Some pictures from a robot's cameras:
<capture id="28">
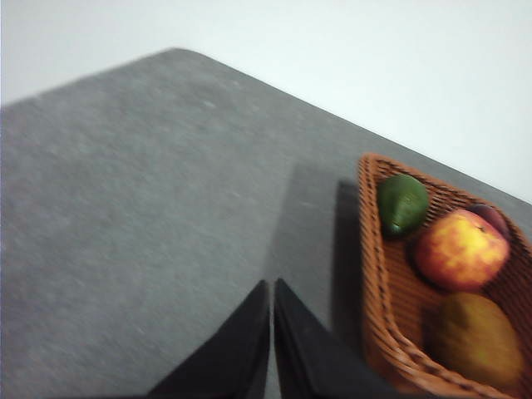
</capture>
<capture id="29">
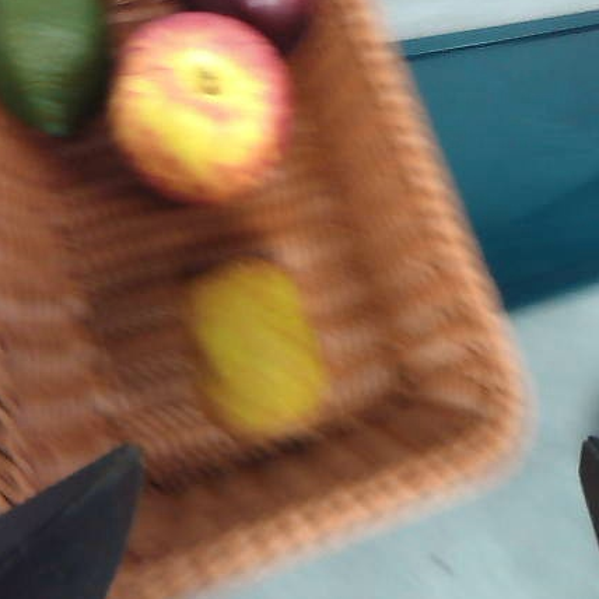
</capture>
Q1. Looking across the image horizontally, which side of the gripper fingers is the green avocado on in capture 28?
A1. Right.

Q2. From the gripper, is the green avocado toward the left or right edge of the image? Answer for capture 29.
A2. Left.

